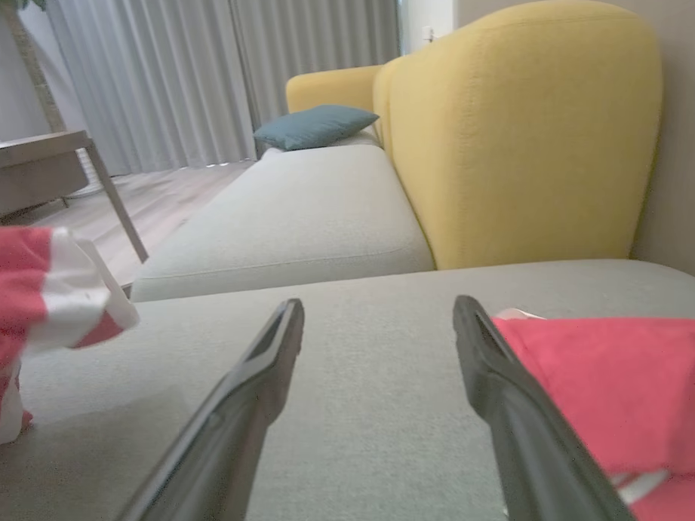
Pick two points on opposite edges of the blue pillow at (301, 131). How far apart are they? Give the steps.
Actual size: about 52.8 cm
Endpoints: (263, 142), (370, 112)
Apparent size = sqrt((370 - 263)^2 + (142 - 112)^2) = 111 px
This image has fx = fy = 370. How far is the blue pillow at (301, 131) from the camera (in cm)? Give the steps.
Depth = focal length * actual size / apparent size = 370 * 52.8 / 111 = 176.0 cm
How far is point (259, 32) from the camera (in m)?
3.212
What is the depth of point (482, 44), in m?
0.491
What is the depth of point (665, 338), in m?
0.261
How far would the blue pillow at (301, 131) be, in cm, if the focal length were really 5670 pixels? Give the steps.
Depth = focal length * actual size / apparent size = 5670 * 52.8 / 111 = 2697.1 cm
